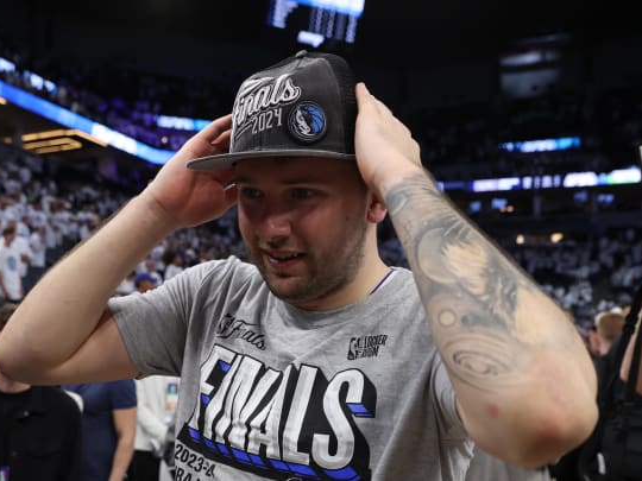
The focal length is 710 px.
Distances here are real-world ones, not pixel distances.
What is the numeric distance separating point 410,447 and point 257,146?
0.53 metres

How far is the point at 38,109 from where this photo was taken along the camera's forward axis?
67.8ft

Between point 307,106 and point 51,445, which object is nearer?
point 307,106

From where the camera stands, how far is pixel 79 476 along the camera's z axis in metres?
2.90

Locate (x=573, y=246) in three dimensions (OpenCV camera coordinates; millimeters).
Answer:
(8841, 208, 24609)

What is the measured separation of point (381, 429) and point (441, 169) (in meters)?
28.0

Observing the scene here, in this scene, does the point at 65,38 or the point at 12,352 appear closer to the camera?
the point at 12,352

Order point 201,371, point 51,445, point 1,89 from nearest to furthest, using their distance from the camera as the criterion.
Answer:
point 201,371, point 51,445, point 1,89

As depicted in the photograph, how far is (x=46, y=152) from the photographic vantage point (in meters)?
25.0

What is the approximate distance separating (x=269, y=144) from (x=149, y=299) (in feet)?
1.52

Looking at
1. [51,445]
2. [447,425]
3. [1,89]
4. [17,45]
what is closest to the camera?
[447,425]

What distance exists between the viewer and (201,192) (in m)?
1.43

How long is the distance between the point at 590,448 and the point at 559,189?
2576 cm

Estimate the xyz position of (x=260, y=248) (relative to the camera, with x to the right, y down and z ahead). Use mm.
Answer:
(-100, 14, 1185)

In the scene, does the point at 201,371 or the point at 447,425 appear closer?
the point at 447,425

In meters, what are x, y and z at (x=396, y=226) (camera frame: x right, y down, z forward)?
(0.11, -0.02, 1.00)

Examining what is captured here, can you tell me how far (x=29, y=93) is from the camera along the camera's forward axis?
20343 millimetres

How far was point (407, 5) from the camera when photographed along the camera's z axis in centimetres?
2433

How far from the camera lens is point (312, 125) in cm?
115

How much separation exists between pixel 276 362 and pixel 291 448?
0.16 metres

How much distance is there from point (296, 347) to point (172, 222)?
1.30ft

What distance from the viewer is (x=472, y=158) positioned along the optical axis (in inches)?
1105

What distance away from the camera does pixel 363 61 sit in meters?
30.9
